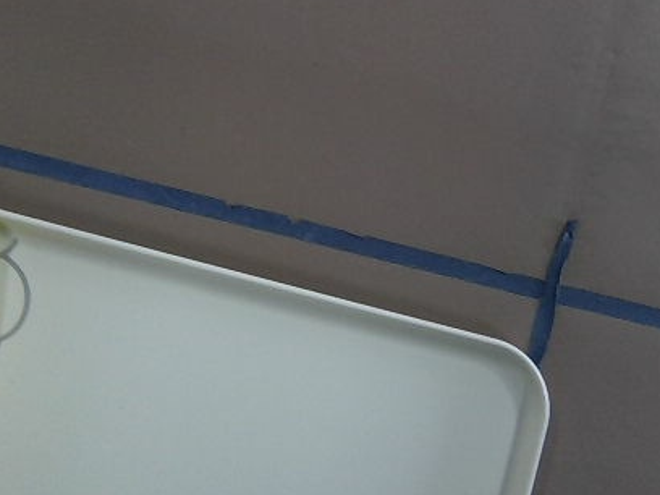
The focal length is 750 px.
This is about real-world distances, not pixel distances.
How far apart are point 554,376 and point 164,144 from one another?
0.730ft

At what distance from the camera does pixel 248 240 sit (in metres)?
0.364

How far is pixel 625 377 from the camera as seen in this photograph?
0.377 metres

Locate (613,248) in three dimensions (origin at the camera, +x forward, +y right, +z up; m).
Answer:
(0.378, 0.145, 0.000)

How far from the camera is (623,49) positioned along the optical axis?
381mm

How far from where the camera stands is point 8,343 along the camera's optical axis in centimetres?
35.2

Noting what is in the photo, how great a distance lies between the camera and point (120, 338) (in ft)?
1.170

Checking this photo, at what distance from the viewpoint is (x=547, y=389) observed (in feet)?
1.226

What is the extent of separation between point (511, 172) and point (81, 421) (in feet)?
0.780

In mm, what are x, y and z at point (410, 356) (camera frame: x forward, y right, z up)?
(367, 39, -53)

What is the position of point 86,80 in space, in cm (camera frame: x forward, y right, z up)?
(36.0, -11.5, 8.0)

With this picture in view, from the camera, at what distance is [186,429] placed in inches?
14.09

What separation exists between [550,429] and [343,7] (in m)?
0.234

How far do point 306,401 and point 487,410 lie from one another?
0.291ft

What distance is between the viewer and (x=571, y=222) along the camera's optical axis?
0.377 m

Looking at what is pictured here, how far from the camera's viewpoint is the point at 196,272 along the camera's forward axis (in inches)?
14.11

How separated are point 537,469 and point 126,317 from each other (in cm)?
21.2

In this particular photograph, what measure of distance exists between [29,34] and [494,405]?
11.22 inches
